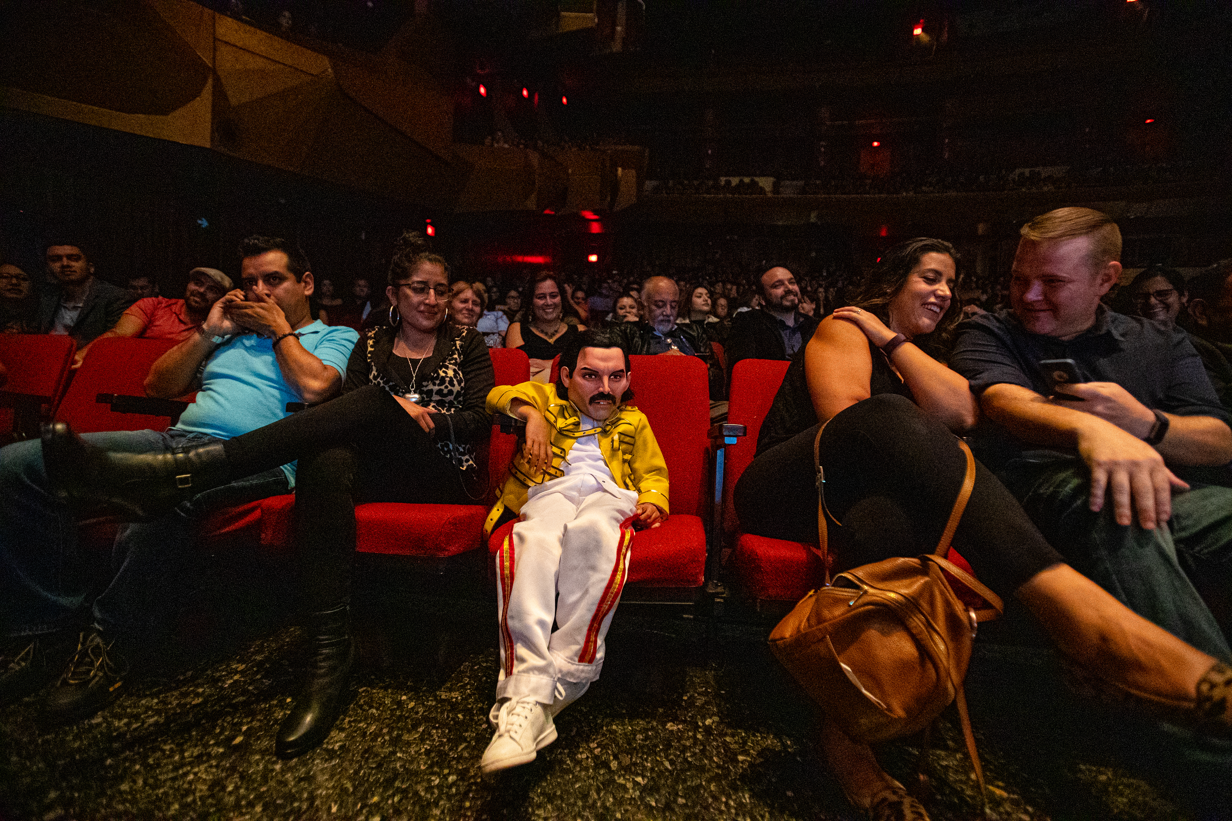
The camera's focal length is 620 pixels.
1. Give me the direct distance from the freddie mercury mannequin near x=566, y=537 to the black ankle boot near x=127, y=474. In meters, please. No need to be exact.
0.9 m
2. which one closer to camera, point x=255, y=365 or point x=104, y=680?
Point x=104, y=680
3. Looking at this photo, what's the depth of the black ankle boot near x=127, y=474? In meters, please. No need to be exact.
1.2 m
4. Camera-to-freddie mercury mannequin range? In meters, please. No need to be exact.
1.3 m
